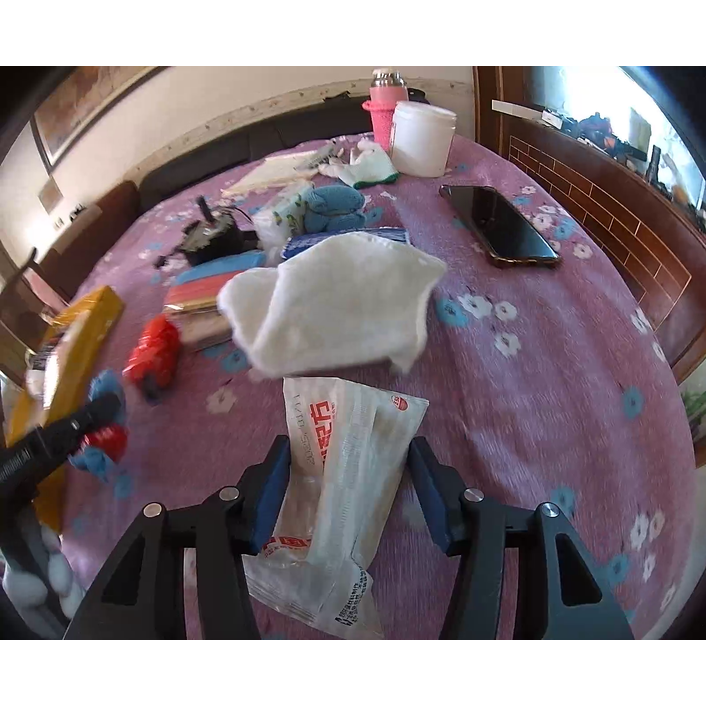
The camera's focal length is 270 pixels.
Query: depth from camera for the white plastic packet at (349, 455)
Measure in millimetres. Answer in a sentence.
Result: The white plastic packet at (349, 455) sits about 101 mm away.
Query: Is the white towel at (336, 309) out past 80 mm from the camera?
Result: yep
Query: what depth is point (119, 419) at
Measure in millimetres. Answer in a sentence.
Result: I'd estimate 138 mm.
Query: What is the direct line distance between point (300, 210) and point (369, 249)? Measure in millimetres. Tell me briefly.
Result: About 120 mm, straight-line.
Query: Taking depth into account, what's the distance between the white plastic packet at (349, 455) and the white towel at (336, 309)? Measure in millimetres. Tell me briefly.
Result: About 63 mm, straight-line.
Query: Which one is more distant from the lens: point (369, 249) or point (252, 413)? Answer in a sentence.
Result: It's point (252, 413).
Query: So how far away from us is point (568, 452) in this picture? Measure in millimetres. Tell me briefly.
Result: Somewhere near 109 mm.
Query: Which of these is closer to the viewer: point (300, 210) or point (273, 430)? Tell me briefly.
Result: Closer: point (273, 430)
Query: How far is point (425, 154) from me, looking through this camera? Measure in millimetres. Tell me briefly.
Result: Looks like 260 mm.
